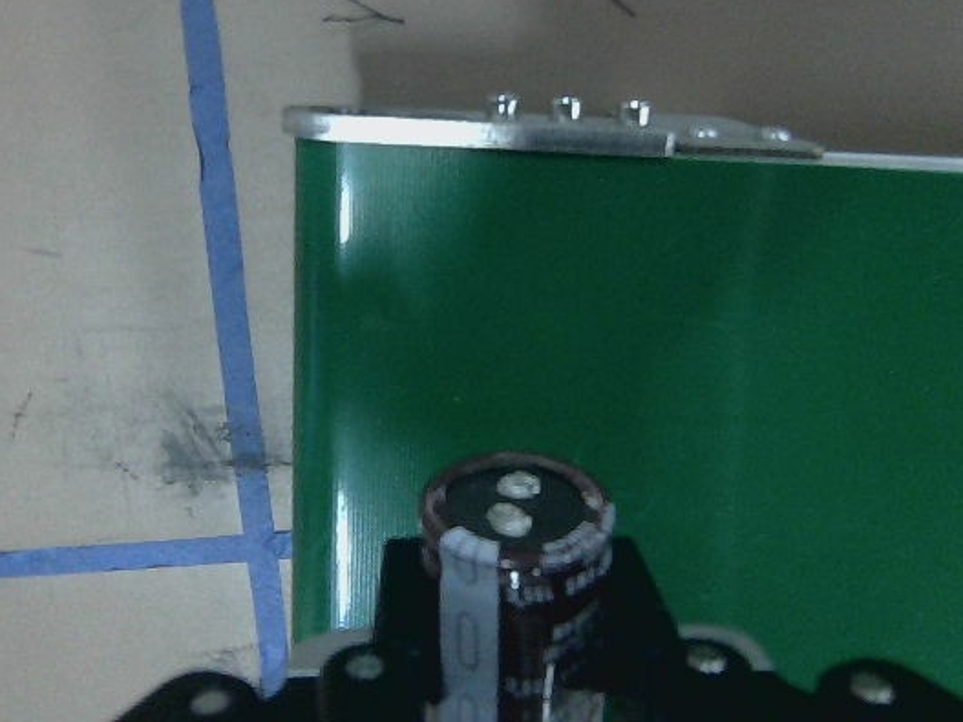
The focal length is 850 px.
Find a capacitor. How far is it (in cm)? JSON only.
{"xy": [516, 525], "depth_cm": 13.6}
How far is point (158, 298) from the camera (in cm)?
25.6
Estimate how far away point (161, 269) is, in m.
0.254
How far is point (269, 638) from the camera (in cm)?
28.8
